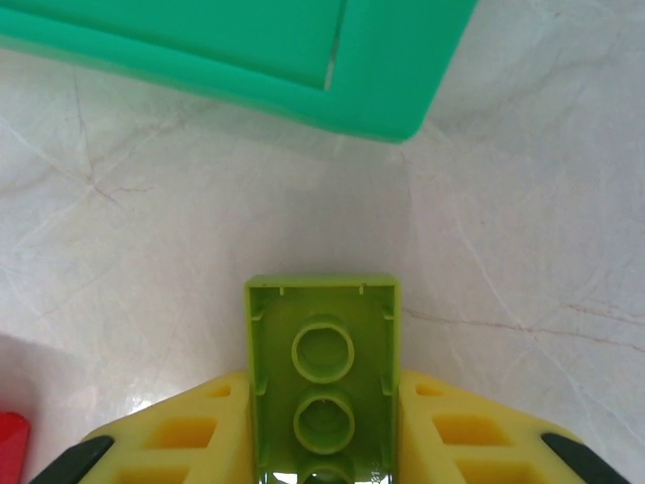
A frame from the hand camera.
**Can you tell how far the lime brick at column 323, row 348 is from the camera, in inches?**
3.3 inches

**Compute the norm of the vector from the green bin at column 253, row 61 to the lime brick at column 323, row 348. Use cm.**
5.6 centimeters

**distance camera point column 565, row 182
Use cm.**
9.0 centimeters

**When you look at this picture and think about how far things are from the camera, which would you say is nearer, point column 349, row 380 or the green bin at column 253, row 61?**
The green bin at column 253, row 61

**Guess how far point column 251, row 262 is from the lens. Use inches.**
3.8 inches

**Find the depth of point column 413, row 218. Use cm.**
9.2 centimeters

